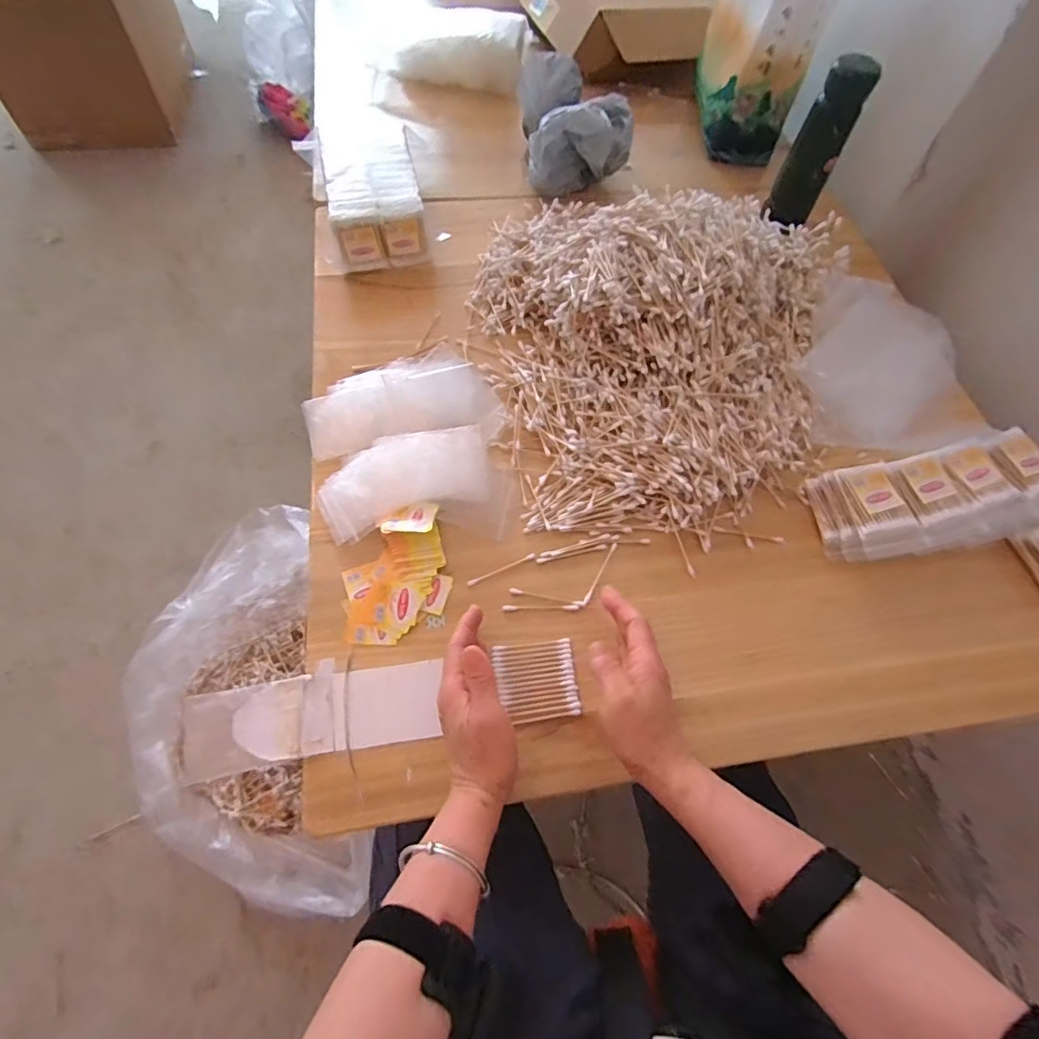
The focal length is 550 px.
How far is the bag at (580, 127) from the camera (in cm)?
78.5
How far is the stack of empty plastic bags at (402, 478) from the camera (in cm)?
54.4
